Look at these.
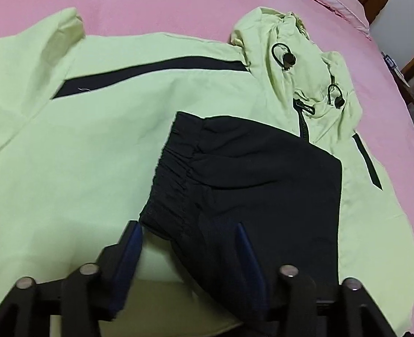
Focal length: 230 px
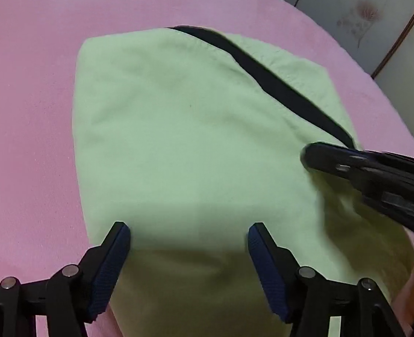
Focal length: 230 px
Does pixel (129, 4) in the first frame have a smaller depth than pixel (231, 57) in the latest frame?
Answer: No.
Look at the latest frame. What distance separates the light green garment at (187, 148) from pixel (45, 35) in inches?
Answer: 13.8 inches.
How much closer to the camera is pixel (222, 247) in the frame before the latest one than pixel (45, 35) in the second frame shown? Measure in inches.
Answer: 5.2 inches.
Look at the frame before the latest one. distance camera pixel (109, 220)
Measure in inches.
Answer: 5.1 inches.
